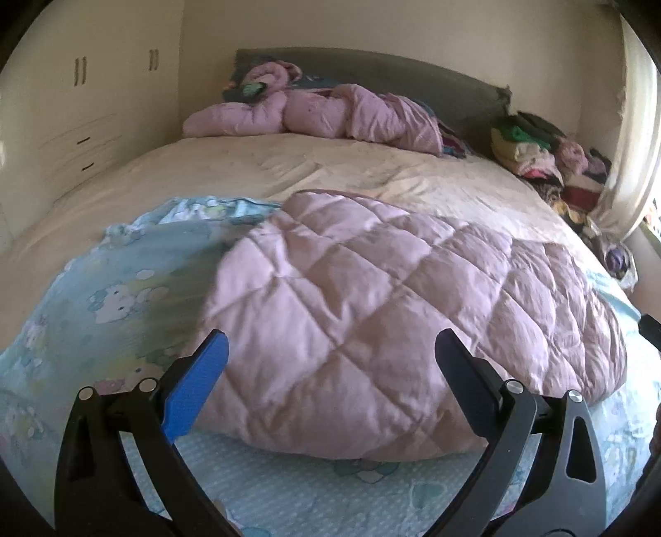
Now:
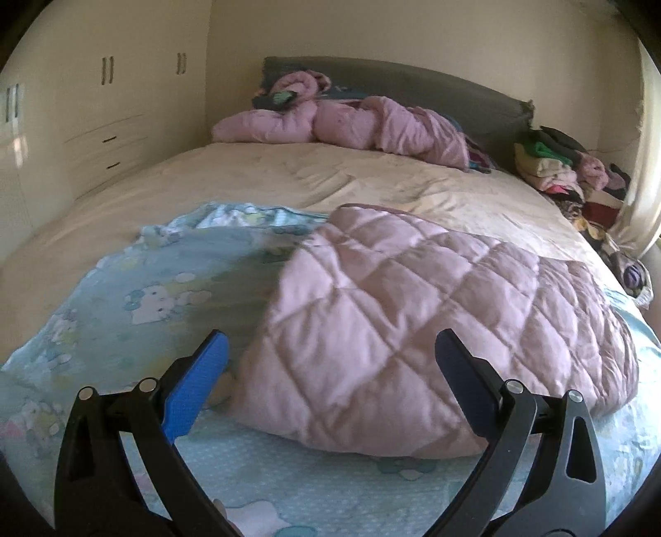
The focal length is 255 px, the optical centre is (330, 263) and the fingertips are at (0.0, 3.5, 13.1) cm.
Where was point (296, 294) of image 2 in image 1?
[233, 285]
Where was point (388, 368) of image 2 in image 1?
[328, 363]
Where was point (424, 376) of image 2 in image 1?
[368, 373]
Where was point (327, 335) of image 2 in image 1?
[261, 327]
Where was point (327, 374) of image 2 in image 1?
[260, 369]
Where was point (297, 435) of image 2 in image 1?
[239, 434]
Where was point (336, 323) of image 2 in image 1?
[271, 315]
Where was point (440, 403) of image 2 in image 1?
[387, 402]
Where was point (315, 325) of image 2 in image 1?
[249, 317]
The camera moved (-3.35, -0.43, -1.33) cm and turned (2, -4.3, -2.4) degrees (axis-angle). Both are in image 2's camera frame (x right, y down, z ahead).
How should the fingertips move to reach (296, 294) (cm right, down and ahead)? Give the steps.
Same point in image 1: (233, 285)
Lens distortion: too large to triangulate
Depth by eye ~ 20.1 cm
Right of the camera = (x - centre x) * depth / focal length = (296 - 330) * 20.1 / 255 = -2.7 cm
Down from the camera = (y - centre y) * depth / focal length = (294 - 263) * 20.1 / 255 = 2.4 cm
From the fingertips = (right, down, depth) - fingertips = (-2.7, 2.4, 20.1) - (0.0, 3.5, 13.1) = (-2.7, -1.1, 7.0) cm
If I closed now, would that point be between the fingertips? no
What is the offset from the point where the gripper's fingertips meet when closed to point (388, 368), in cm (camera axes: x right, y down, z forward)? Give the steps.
Same point in image 1: (328, 363)
Lens distortion: too large to triangulate
Depth by eye ~ 16.6 cm
Right of the camera ~ 4.1 cm
Down from the camera ~ 7.5 cm
From the fingertips = (right, down, depth) - fingertips = (4.1, 7.5, 16.6) - (0.0, 3.5, 13.1) = (4.1, 4.0, 3.5) cm
If I closed now, would that point be between the fingertips? no
